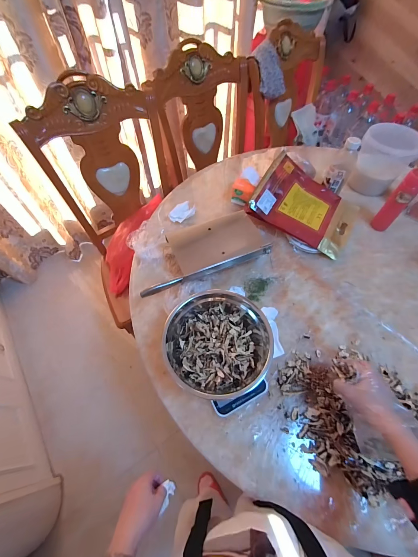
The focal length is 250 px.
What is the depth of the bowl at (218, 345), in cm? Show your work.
Edge pixels: (162, 345), (274, 345)
True size ≈ 25.5 cm
Apparent size = 274 - 162 = 112 px
Depth = focal length * true size / apparent size = 250 * 25.5 / 112 = 56.9 cm
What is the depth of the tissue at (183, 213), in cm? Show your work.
Edge pixels: (170, 220), (193, 206)
True size ≈ 9.6 cm
Apparent size = sqrt((193 - 170)^2 + (220 - 206)^2) = 27 px
Depth = focal length * true size / apparent size = 250 * 9.6 / 27 = 88.9 cm
